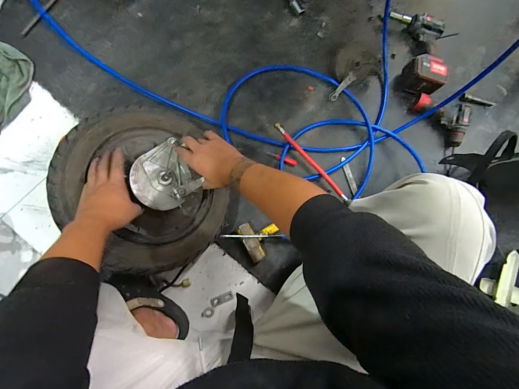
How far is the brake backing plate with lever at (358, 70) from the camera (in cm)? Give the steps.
Opposite edges: (329, 99), (379, 56)
Actual size across the line of sight ≈ 21.0 cm
Apparent size = √((379 − 329)² + (99 − 56)²) = 66 px
Focal length ≈ 260 px
Depth = focal length × actual size / apparent size = 260 × 21.0 / 66 = 82.7 cm
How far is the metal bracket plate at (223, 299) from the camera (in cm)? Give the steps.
Opposite edges: (210, 304), (233, 293)
Actual size across the line of sight ≈ 7.2 cm
Apparent size = √((233 − 210)² + (304 − 293)²) = 25 px
Depth = focal length × actual size / apparent size = 260 × 7.2 / 25 = 74.9 cm
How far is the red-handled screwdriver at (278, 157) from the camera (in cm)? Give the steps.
Opposite edges: (266, 153), (297, 164)
Actual size across the line of sight ≈ 10.1 cm
Apparent size = √((297 − 266)² + (164 − 153)²) = 33 px
Depth = focal length × actual size / apparent size = 260 × 10.1 / 33 = 79.6 cm
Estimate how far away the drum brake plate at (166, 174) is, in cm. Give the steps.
Opposite edges: (135, 199), (186, 164)
Actual size across the line of sight ≈ 13.2 cm
Apparent size = √((186 − 135)² + (199 − 164)²) = 62 px
Depth = focal length × actual size / apparent size = 260 × 13.2 / 62 = 55.4 cm
